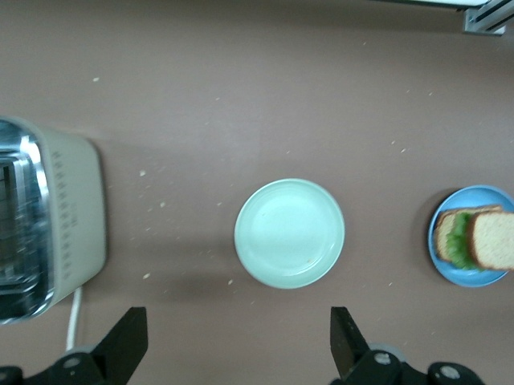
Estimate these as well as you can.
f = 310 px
object width the mint-green plate at (290,224):
20 centimetres.
far object the blue plate at (474,196) vs the toaster at (52,212):
The blue plate.
point-to-point distance the mint-green plate at (290,224)–the toaster at (52,212):
37 centimetres.
